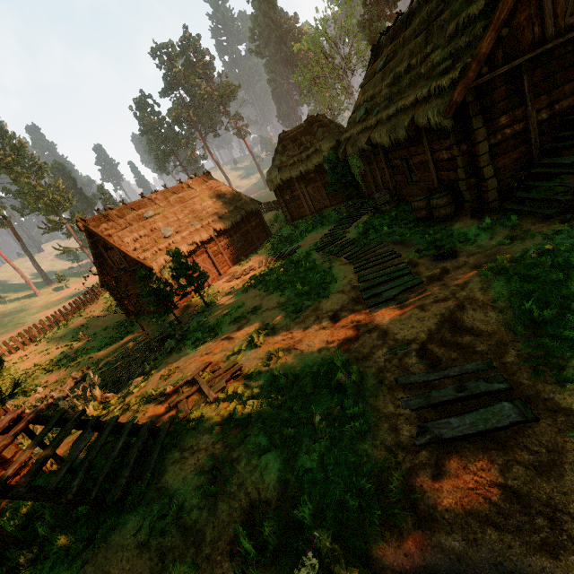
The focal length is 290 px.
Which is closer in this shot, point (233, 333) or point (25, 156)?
point (233, 333)

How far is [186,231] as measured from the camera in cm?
2111

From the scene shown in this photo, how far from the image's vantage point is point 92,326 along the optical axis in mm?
24953

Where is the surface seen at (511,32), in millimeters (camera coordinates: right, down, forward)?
(6324, -7157, 8078)

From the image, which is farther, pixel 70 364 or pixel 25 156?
pixel 25 156

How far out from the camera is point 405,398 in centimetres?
441

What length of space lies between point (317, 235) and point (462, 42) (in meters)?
9.69

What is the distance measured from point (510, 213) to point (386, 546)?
29.9 ft

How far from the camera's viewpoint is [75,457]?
518 cm

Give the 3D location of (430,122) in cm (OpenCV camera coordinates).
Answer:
(462, -532, 927)

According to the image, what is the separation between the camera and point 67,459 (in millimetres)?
5168

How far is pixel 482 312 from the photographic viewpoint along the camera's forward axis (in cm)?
515

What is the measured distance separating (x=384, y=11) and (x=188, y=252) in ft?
161

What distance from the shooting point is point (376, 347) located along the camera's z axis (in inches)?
227

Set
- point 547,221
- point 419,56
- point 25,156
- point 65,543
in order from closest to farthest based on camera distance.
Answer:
point 65,543, point 547,221, point 419,56, point 25,156

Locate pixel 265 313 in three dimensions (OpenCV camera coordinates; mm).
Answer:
(-740, 928, 10070)

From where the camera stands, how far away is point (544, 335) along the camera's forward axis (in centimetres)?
428

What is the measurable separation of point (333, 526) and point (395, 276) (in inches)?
246

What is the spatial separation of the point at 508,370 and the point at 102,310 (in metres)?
31.9

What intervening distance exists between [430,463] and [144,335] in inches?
720

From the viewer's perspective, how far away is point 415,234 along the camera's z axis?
1023 cm

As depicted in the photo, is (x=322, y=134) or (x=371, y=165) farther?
(x=322, y=134)

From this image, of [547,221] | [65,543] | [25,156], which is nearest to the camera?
[65,543]
